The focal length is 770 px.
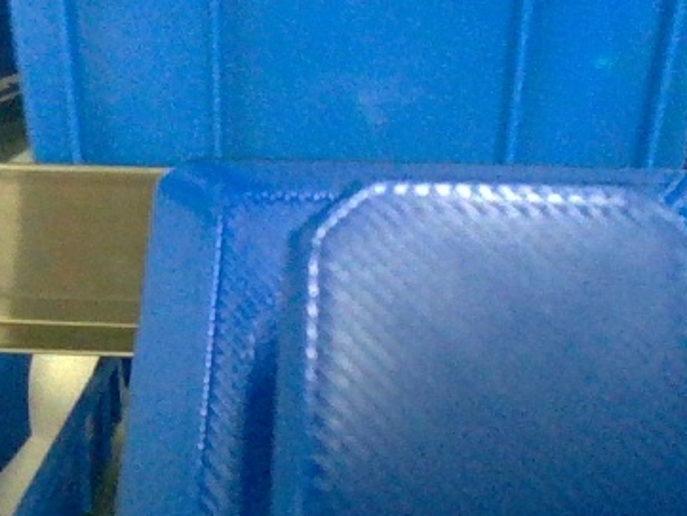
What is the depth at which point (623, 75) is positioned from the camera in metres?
0.35

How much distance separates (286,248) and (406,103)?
0.959ft

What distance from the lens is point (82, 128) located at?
0.34m

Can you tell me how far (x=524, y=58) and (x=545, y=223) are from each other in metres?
0.29

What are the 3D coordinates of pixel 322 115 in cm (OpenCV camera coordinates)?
(-1.0, -6.4, 34.7)

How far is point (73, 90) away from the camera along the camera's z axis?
0.33 m

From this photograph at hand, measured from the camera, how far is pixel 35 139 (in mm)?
347

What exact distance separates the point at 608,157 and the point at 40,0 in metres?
0.26

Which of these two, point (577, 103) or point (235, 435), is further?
point (577, 103)

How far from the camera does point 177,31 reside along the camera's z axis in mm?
325

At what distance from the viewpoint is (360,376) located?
0.06m

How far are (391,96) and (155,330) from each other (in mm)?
291

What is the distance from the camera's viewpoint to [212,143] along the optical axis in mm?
342

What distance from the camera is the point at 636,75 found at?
0.35 m

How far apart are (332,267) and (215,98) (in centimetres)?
28.3

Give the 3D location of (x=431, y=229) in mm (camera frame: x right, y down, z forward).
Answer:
(8, -2, 68)

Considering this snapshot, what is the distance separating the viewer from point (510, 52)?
34.1 centimetres

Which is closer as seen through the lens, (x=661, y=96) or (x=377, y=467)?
(x=377, y=467)

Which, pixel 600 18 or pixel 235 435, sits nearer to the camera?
pixel 235 435

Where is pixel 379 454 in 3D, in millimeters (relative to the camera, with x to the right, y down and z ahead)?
(3, 16, 61)
